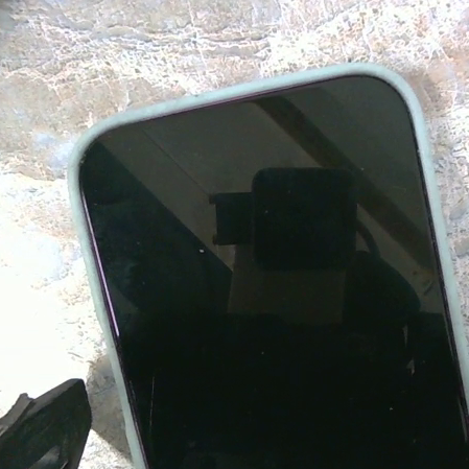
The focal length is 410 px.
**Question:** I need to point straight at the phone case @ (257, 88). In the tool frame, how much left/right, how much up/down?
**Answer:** 0.006 metres left; 0.066 metres up

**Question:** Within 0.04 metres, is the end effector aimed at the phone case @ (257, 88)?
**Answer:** no

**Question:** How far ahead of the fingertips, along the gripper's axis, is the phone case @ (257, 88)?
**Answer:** 0.017 metres

